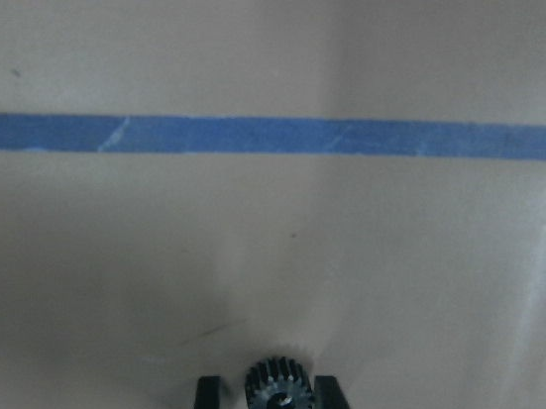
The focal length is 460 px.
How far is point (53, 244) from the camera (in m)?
0.135
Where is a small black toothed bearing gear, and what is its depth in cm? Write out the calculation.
Pixel: (278, 390)
Endpoints: (247, 399), (310, 386)
Span in pixels = √((310 − 247)² + (399 − 386)²) = 64 px
True span ≈ 2.1 cm
Depth = focal length × true span ÷ span in pixels = 460 × 2.1 ÷ 64 = 15.1 cm
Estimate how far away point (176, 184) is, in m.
0.132
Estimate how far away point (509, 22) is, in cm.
12.2
